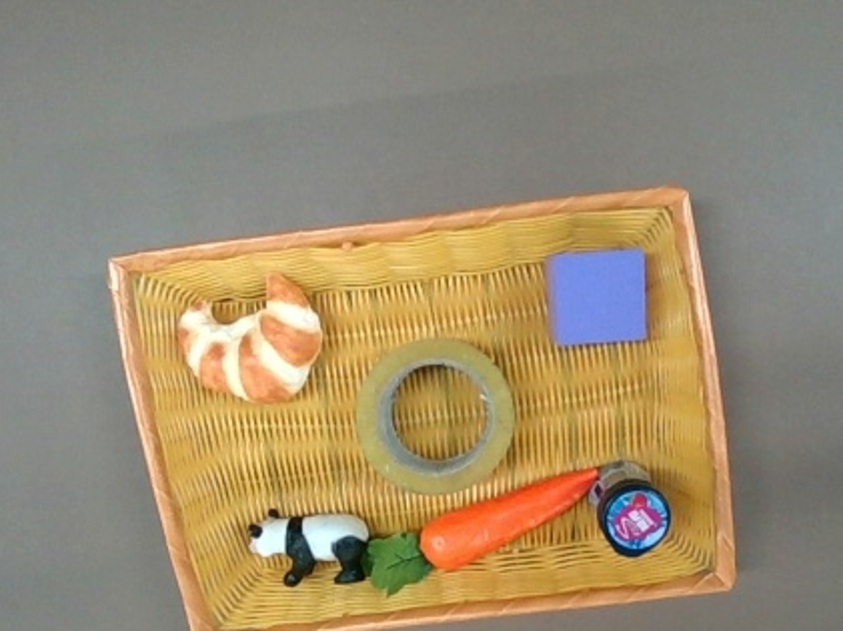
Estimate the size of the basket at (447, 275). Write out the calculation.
Real size ≈ 39.6 cm
Opposite edges: (146, 458), (716, 384)
Size in the image = √((716 - 146)² + (458 - 384)²) = 575 px
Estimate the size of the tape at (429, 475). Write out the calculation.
Real size ≈ 11.0 cm
Opposite edges: (357, 416), (513, 416)
Size in the image = 513 - 357 = 156 px
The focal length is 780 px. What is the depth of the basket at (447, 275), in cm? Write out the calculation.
Depth = focal length · real size / size in the image = 780 · 39.6 / 575 = 53.7 cm
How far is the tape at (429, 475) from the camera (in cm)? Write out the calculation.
Depth = focal length · real size / size in the image = 780 · 11.0 / 156 = 55.0 cm
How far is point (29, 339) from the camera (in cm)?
58.6
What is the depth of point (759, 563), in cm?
61.9
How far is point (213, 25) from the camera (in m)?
0.555
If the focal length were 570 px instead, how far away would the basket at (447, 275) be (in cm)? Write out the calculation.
Depth = focal length · real size / size in the image = 570 · 39.6 / 575 = 39.3 cm
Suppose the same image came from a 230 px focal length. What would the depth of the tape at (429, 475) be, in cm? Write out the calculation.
Depth = focal length · real size / size in the image = 230 · 11.0 / 156 = 16.2 cm
